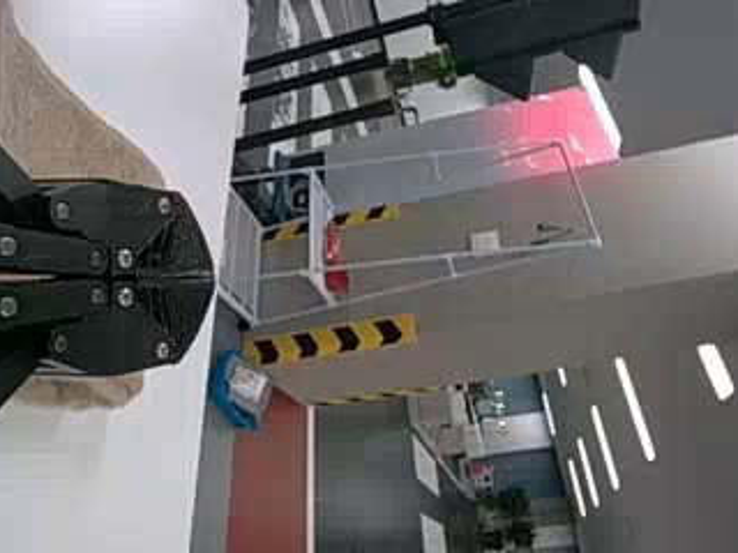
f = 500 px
Between point (x=531, y=61) and point (x=298, y=413), the one lying at greater depth is point (x=298, y=413).
Between point (x=630, y=526) and point (x=676, y=489), the one lying at greater depth is point (x=630, y=526).
Between point (x=197, y=392) and point (x=446, y=485), the one lying at greater depth is point (x=446, y=485).
